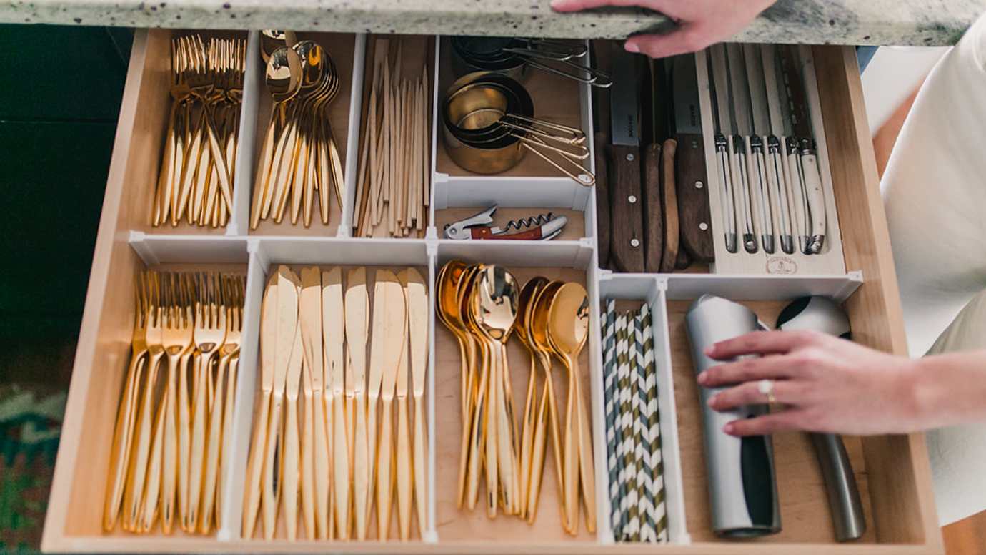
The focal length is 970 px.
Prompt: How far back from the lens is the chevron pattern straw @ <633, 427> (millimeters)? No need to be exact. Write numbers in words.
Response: seven hundred sixty-four millimetres

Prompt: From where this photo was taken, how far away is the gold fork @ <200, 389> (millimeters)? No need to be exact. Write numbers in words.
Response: seven hundred fifty millimetres

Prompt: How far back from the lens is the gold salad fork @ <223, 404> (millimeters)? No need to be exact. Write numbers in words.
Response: seven hundred fifty-three millimetres

